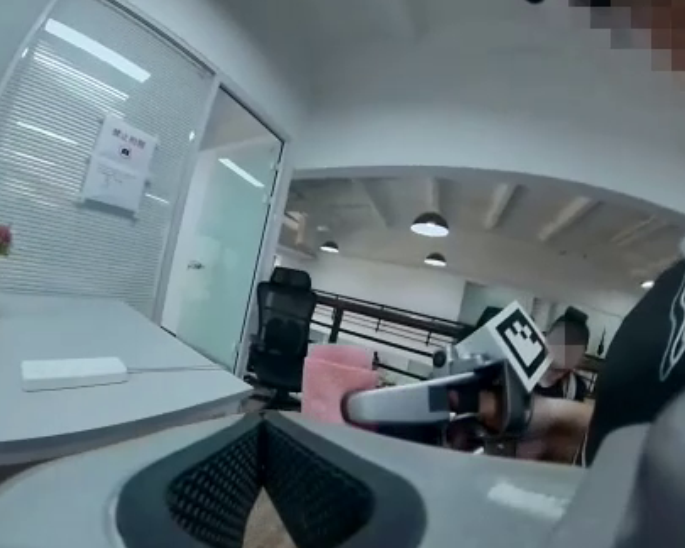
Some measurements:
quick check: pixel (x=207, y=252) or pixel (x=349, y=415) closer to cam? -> Pixel (x=349, y=415)
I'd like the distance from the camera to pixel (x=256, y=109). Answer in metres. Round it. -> 2.1m
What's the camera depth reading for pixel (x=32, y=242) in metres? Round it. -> 0.7m
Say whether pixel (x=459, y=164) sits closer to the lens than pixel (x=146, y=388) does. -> Nope
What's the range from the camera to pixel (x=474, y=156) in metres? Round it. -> 2.1m
